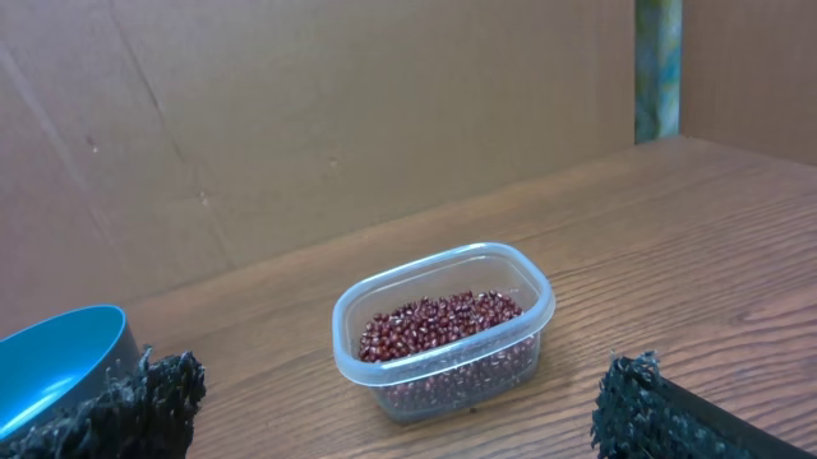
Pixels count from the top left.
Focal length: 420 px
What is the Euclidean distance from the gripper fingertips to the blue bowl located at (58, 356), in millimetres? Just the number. 433
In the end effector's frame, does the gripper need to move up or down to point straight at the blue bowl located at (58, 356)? down
